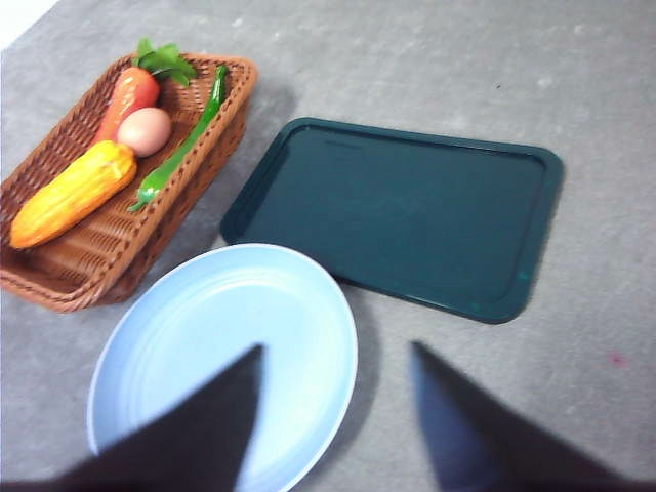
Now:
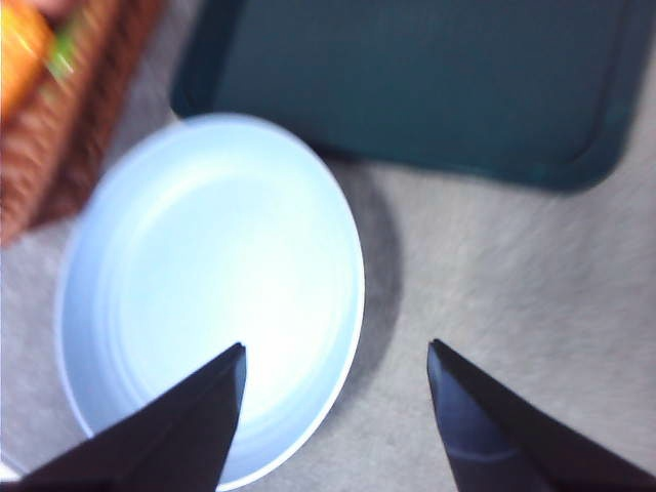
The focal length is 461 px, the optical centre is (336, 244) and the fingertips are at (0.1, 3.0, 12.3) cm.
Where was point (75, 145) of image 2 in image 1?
[144, 249]
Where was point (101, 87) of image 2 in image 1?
[174, 214]
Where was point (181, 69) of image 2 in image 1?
[234, 209]
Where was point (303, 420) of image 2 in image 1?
[300, 466]
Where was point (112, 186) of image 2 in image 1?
[167, 282]
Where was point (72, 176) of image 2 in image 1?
[132, 272]
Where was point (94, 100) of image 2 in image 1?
[167, 222]
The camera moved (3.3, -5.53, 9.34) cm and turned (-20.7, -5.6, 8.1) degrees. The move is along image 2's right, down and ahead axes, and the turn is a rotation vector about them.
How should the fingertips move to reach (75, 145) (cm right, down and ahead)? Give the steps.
Same point in image 1: (144, 249)
Lens distortion: small
Corrected for the turn = (144, 249) rotated by (20.7, 5.6, -8.1) degrees = (177, 104)
Parallax in x = 177 - 75 = 102 px
Pixels from centre = 177 - 336 = -159 px
Depth = (focal length · move right - pixels from centre · move ahead) / parallax = (461 · 3.3 - (-159) · 9.34) / 102 = (1521.3 - (-1485.06)) / 102 = 3006.36 / 102 = 29.5 cm
Right of the camera = (x - centre x) · depth / focal length = (75 - 336) · 29.5 / 461 = -16.7 cm
Down from the camera = (y - centre y) · depth / focal length = (145 - 244) · 29.5 / 461 = -6.3 cm
Offset = (right, down, depth) - fingertips = (-16.7, -6.3, 29.5) - (0.1, 3.0, 12.3) = (-16.8, -9.3, 17.2) cm
Would closing now pinch that exact spot? no
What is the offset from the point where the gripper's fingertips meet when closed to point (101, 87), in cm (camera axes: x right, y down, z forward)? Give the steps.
Same point in image 1: (174, 214)
Lens distortion: small
Corrected for the turn = (174, 214) rotated by (20.7, 5.6, -8.1) degrees = (197, 61)
Parallax in x = 197 - 101 = 96 px
Pixels from centre = 197 - 336 = -139 px
Depth = (focal length · move right - pixels from centre · move ahead) / parallax = (461 · 3.3 - (-139) · 9.34) / 96 = (1521.3 - (-1298.26)) / 96 = 2819.56 / 96 = 29.4 cm
Right of the camera ≈ -14.8 cm
Down from the camera ≈ -9.9 cm
Offset = (right, down, depth) - fingertips = (-14.8, -9.9, 29.4) - (0.1, 3.0, 12.3) = (-14.9, -12.9, 17.1) cm
Would closing now pinch that exact spot? no
